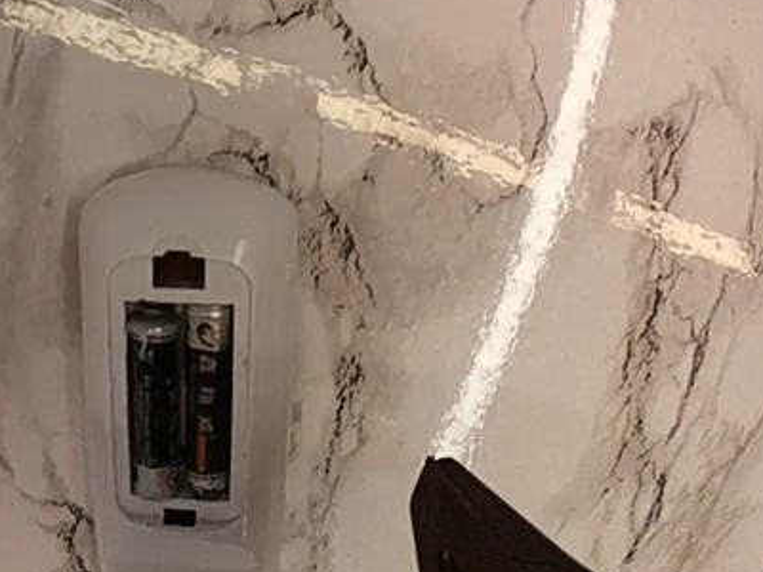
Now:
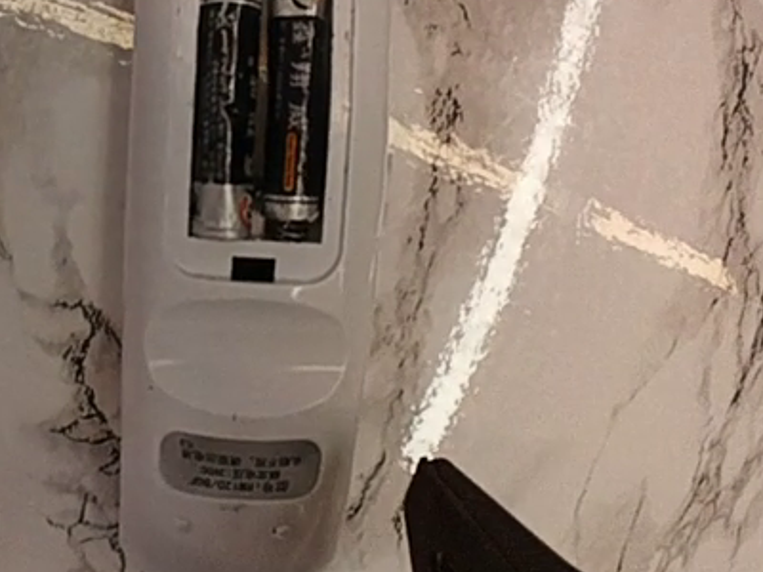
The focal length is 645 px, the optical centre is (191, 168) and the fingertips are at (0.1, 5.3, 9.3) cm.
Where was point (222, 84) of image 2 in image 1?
[145, 403]
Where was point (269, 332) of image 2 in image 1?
[194, 554]
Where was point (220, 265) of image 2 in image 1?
[155, 515]
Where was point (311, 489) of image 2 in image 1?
out of view
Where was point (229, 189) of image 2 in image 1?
[157, 471]
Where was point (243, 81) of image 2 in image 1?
[162, 396]
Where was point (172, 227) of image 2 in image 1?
[119, 487]
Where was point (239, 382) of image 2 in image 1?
out of view
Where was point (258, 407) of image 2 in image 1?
out of view
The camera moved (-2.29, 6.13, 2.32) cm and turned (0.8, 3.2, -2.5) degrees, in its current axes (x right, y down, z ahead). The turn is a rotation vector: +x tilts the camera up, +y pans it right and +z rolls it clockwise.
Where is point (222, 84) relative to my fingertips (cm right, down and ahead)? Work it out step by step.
In image 1: (145, 403)
Lens distortion: small
With the camera's turn undone = (145, 403) rotated by (-0.8, -3.2, 2.5) degrees = (98, 412)
Shift in y = 412 - 84 = 328 px
Pixels from centre = 412 - 168 = 244 px
Depth = (focal length × move down - pixels from centre × move ahead) / shift = (645 × 6.13 - 244 × 2.32) / 328 = (3953.85 - 566.08) / 328 = 3387.77 / 328 = 10.3 cm
Right of the camera = (x - centre x) × depth / focal length = (222 - 191) × 10.3 / 645 = 0.5 cm
Down from the camera = (y - centre y) × depth / focal length = (84 - 168) × 10.3 / 645 = -1.3 cm
Offset = (right, down, depth) - fingertips = (0.5, -1.3, 10.3) - (0.1, 5.3, 9.3) = (0.4, -6.6, 1.0) cm
Between the fingers? no
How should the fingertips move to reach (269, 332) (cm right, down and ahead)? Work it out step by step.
In image 1: (194, 554)
Lens distortion: too large to triangulate
Depth by eye ≈ 10.1 cm
Right of the camera = (x - centre x) × depth / focal length = (269 - 191) × 10.1 / 645 = 1.2 cm
Down from the camera = (y - centre y) × depth / focal length = (332 - 168) × 10.1 / 645 = 2.6 cm
Offset = (right, down, depth) - fingertips = (1.2, 2.6, 10.1) - (0.1, 5.3, 9.3) = (1.1, -2.7, 0.8) cm
Between the fingers? no
